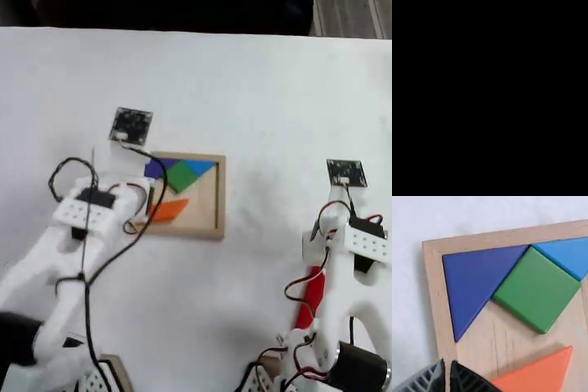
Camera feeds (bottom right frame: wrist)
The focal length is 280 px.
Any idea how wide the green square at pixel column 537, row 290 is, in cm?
about 3.4 centimeters
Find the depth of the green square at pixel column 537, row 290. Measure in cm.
about 15.4 centimeters
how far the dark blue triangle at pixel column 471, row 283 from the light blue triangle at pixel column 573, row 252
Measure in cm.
about 5.9 centimeters
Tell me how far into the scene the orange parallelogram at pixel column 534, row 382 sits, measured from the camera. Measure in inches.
about 6.0 inches
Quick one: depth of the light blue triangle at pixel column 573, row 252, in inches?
about 6.2 inches
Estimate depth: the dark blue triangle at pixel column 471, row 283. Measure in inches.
about 6.1 inches
